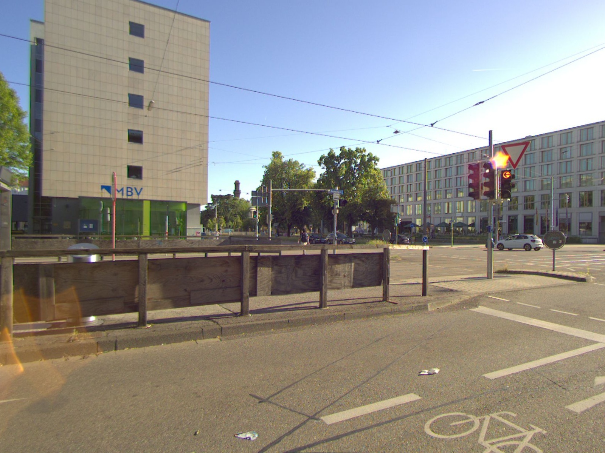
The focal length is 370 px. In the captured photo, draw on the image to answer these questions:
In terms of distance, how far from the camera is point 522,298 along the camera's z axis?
797 centimetres

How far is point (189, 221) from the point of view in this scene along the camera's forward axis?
39281 millimetres

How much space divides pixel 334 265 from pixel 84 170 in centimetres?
3510

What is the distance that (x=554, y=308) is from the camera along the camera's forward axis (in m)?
6.93

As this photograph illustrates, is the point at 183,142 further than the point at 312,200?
No

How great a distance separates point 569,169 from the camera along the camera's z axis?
74118 mm

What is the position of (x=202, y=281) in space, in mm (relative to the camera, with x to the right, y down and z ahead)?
(-1464, 773, 5531)

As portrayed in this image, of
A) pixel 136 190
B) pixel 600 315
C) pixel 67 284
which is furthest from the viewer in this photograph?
pixel 136 190

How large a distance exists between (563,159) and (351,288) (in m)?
87.4

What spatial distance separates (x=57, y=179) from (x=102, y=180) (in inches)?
135

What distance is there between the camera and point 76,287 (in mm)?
4842

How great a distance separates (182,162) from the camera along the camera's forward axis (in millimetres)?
38686

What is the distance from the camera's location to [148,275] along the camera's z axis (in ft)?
17.1

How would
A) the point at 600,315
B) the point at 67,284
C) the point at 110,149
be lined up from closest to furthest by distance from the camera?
the point at 67,284 → the point at 600,315 → the point at 110,149

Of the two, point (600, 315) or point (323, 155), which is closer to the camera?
point (600, 315)

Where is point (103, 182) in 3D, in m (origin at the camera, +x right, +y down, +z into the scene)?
(-18.39, -3.95, 35.47)

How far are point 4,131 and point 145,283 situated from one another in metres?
29.3

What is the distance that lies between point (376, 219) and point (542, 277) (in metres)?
48.9

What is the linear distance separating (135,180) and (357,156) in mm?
40290

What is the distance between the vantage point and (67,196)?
34.5 meters

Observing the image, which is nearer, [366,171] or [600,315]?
[600,315]

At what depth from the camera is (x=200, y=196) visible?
39443 mm

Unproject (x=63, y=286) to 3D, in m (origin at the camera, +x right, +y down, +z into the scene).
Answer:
(-2.96, 0.72, 4.79)
